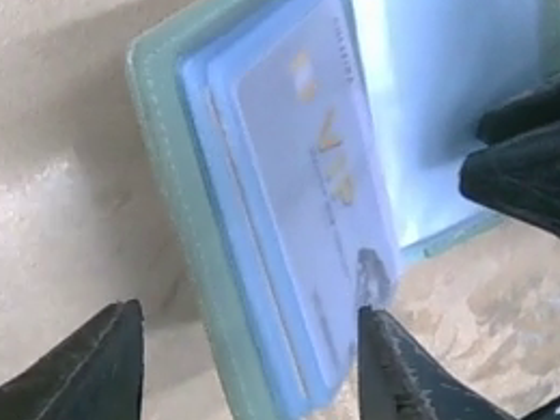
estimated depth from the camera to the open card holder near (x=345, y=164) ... 21.5 cm
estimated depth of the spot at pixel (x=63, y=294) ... 21.5 cm
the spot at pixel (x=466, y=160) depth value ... 23.1 cm
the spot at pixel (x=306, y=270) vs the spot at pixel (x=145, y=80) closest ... the spot at pixel (x=145, y=80)
